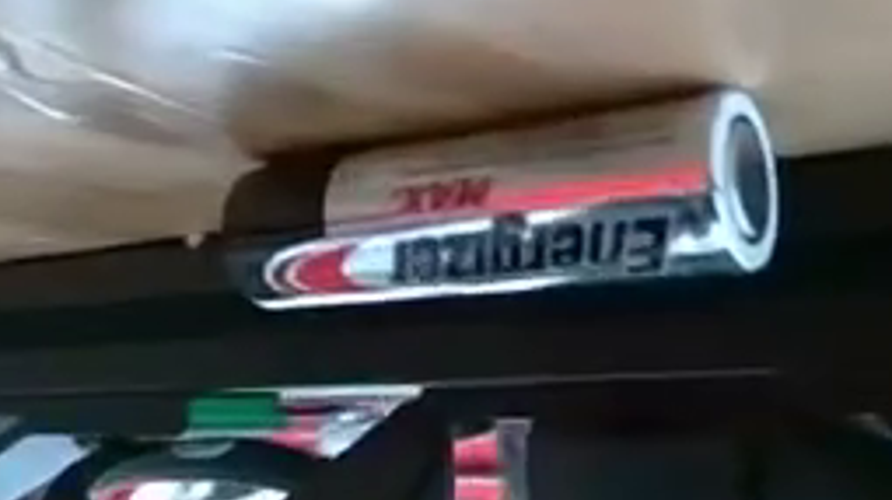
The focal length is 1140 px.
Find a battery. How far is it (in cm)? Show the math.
Position in the image: (617, 197)
Opposite edges: (494, 134), (506, 291)
Span in the image = sqrt((506 - 494)^2 + (291 - 134)^2) = 157 px
Real span: about 1.5 cm
Distance = focal length * real span / span in the image = 1140 * 1.5 / 157 = 10.9 cm
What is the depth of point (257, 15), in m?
0.09
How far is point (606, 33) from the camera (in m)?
0.09
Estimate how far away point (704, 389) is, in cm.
11.7
